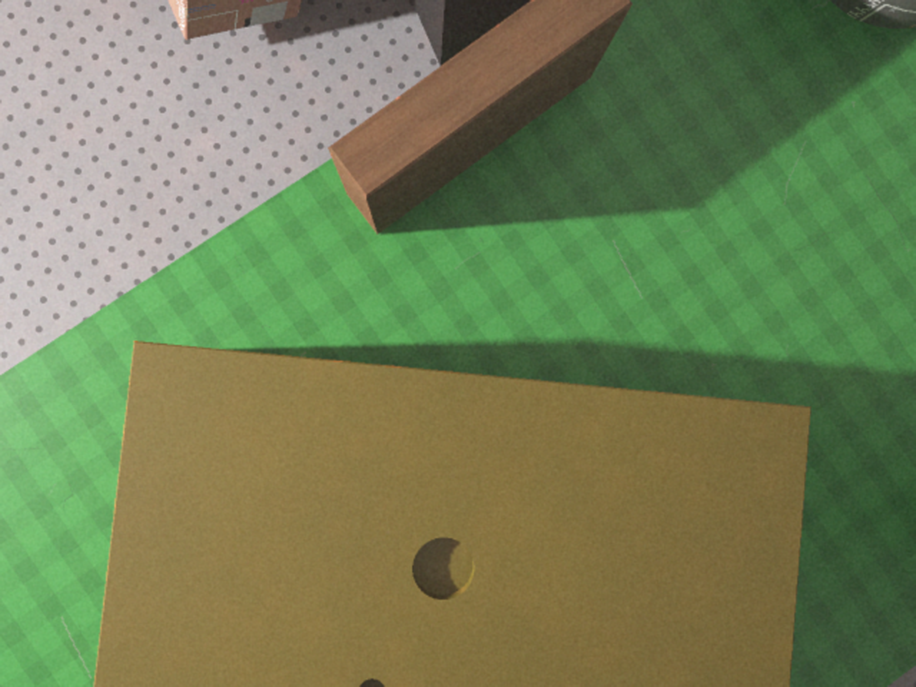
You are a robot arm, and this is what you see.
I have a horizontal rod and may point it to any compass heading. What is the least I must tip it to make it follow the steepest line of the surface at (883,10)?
84°
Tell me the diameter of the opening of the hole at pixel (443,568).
19 millimetres
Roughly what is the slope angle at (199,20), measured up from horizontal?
90°
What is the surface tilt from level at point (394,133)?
0°
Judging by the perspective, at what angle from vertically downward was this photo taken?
4°
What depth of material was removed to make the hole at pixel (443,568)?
5 millimetres
